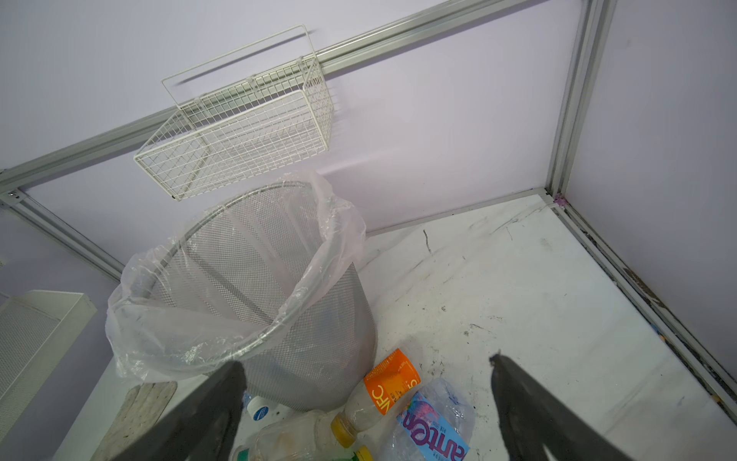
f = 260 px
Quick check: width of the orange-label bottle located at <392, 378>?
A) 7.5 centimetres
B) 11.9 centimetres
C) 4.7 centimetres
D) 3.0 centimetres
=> A) 7.5 centimetres
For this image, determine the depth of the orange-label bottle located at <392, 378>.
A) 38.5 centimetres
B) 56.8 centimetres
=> A) 38.5 centimetres
